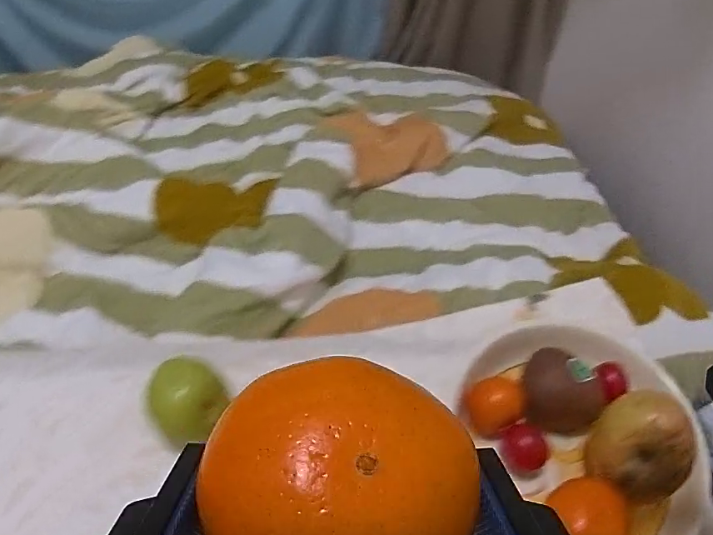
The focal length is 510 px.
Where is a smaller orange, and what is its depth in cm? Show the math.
Location: (494, 402)
Edges: (482, 379), (506, 428)
Apparent size = √((506 - 482)² + (428 - 379)²) = 55 px
Physical size ≈ 3.4 cm
Depth = focal length × physical size / apparent size = 510 × 3.4 / 55 = 31.5 cm
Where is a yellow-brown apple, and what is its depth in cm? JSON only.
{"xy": [642, 444], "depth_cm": 25.7}
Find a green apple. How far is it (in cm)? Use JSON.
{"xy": [184, 396], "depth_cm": 27.9}
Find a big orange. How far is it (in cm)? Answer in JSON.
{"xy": [338, 490], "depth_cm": 8.4}
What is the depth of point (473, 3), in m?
1.158
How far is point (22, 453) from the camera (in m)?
0.284
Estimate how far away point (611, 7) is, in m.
0.874
